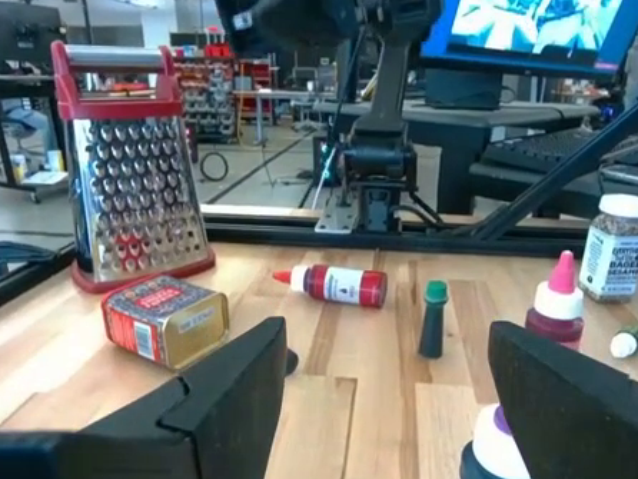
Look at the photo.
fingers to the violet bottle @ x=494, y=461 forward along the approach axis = 38 mm
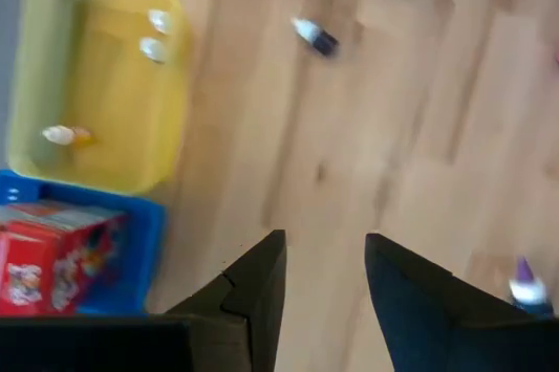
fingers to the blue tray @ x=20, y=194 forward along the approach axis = 201 mm
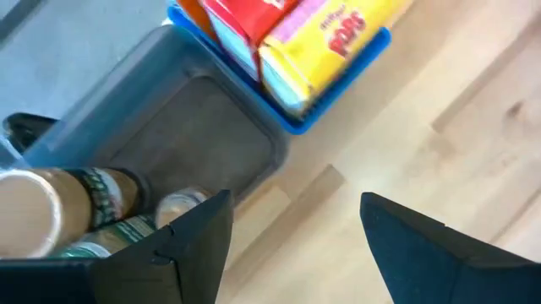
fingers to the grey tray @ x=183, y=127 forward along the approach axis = 171 mm
